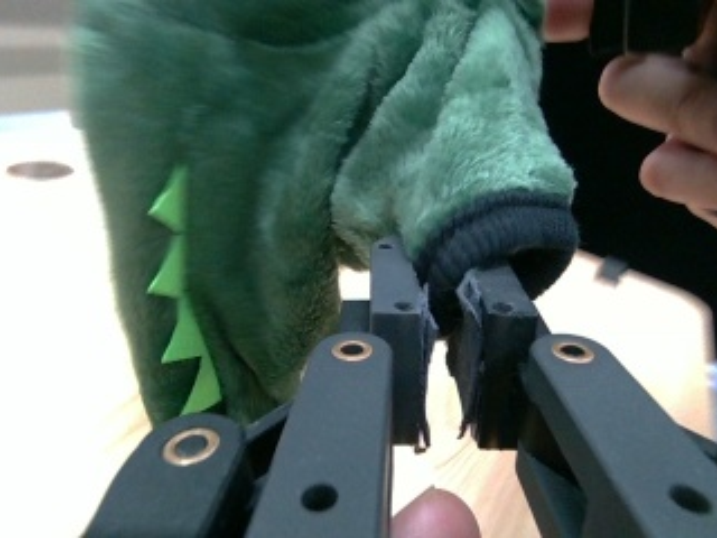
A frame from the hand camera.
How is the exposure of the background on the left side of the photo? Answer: Very bright and overexposed
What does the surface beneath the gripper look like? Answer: It looks like a light, wood-grained surface, washed out by bright light in places.
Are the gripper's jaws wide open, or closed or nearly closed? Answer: Nearly closed
Find out if the dark ribbed cuff at pixel x=496, y=240 is farther than 50 mm from the camera
Return a boolean. Answer: true
Range to the spot at x=393, y=229? Answer: ~134 mm
